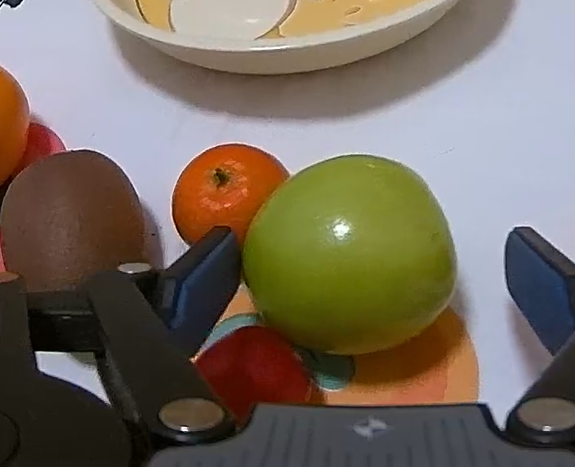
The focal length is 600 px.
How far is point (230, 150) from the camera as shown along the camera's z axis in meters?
0.189

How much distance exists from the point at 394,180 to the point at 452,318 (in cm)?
6.5

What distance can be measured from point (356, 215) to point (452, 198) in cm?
8.3

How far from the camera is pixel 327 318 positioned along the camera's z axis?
0.132 meters

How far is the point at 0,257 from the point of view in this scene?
8.46 inches

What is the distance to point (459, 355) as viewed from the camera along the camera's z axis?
0.174 m

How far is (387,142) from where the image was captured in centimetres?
21.7

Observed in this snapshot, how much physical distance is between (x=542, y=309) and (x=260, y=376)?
70 mm

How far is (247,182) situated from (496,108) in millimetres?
102

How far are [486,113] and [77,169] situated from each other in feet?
0.485

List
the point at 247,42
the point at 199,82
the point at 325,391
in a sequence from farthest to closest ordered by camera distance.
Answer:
1. the point at 199,82
2. the point at 247,42
3. the point at 325,391

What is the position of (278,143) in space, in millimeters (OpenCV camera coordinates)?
(-3, -33, 224)

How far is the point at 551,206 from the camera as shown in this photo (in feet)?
0.632

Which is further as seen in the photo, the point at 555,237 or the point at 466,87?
the point at 466,87

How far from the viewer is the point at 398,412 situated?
0.208 ft

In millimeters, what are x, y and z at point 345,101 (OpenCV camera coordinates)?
(22, -51, 230)

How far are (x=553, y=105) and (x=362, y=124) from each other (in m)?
0.075

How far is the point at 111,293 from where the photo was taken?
0.310ft

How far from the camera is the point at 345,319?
0.429 ft

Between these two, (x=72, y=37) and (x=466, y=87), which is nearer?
(x=466, y=87)

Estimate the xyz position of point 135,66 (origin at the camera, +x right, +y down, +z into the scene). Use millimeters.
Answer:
(-68, -71, 258)

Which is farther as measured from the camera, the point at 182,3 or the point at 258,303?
the point at 182,3

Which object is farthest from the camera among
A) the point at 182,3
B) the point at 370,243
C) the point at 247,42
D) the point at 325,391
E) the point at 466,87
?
the point at 182,3
